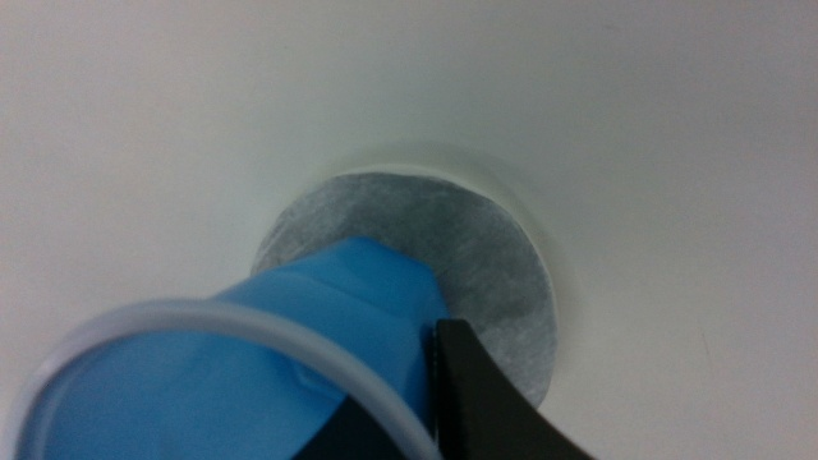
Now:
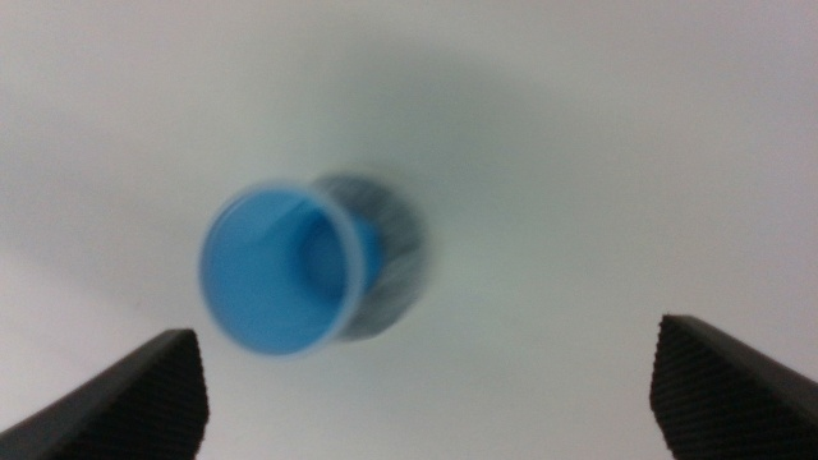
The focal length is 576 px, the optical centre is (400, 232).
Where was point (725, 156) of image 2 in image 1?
out of view
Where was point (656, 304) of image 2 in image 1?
out of view
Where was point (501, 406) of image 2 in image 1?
out of view
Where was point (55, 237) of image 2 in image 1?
out of view
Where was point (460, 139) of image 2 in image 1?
[705, 21]
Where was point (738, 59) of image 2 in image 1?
out of view
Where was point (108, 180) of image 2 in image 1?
out of view
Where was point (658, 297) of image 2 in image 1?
out of view
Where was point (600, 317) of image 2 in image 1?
out of view
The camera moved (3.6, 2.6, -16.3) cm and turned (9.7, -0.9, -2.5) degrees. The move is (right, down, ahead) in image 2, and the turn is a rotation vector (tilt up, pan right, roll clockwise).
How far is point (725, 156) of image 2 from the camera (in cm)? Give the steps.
In image 1: out of view, so can't triangulate
Estimated depth ≈ 26.1 cm
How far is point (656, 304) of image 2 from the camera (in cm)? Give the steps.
In image 1: out of view, so can't triangulate
Estimated depth ≈ 26.8 cm
